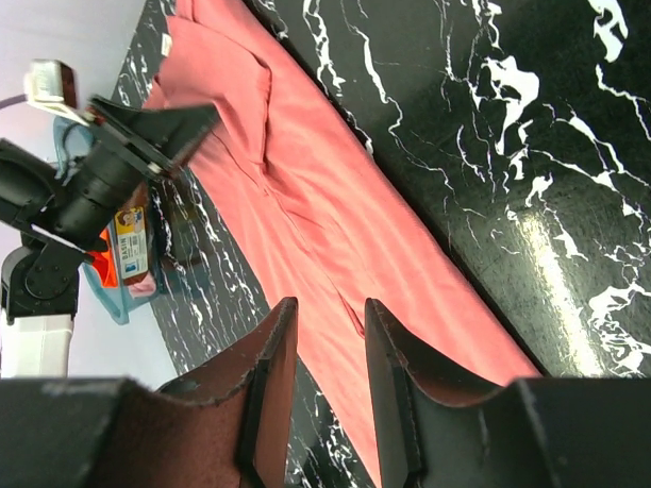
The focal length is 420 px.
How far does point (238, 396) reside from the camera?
0.06m

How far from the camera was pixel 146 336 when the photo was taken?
917 mm

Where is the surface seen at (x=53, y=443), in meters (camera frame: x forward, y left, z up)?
(0.032, 0.021, -0.015)

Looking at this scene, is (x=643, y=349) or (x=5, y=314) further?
(x=5, y=314)

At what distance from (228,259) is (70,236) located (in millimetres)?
197

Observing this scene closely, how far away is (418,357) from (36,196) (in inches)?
16.81

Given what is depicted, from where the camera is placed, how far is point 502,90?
251 millimetres

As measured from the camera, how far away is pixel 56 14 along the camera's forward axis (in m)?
0.53

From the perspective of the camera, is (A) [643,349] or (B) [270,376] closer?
(B) [270,376]

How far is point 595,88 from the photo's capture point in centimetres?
21.6

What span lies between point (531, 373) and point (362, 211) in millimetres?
181

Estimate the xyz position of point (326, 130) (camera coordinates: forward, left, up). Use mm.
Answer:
(366, -1, 99)

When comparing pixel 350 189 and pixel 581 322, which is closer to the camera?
pixel 581 322

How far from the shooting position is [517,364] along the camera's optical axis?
0.28 metres

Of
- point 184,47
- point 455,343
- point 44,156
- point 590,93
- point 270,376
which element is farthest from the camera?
point 44,156

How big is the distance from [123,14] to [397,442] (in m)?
0.67

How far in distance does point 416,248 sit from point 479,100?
11.7cm

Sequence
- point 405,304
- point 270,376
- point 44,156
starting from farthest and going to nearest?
point 44,156
point 405,304
point 270,376

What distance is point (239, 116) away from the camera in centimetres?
44.1

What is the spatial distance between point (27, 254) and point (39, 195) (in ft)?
0.19

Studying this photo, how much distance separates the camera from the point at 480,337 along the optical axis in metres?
0.30

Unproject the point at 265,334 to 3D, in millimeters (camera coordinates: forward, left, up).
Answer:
(106, 15, -23)

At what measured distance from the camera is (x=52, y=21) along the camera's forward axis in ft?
1.77
